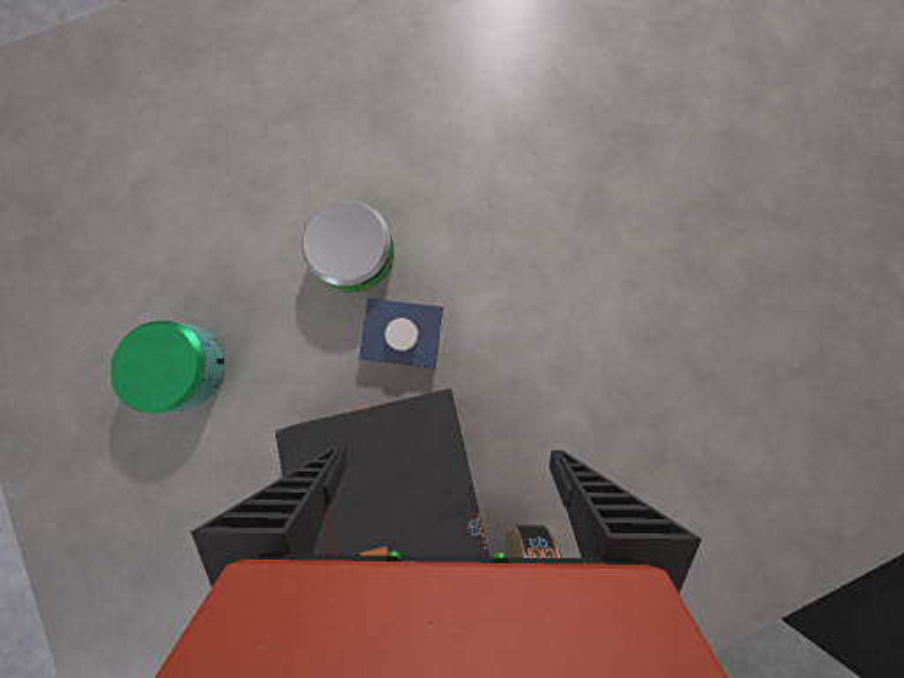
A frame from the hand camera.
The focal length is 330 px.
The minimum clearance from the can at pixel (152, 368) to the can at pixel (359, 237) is 0.119 m.
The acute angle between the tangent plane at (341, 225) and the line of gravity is 90 deg.
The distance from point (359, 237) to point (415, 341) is 0.112 m.
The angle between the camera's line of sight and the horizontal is 84 deg.
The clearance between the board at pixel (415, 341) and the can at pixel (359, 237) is 0.011 m.
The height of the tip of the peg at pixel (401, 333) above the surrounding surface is 0.010 m.
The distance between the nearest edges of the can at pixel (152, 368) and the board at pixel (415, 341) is 0.135 m.
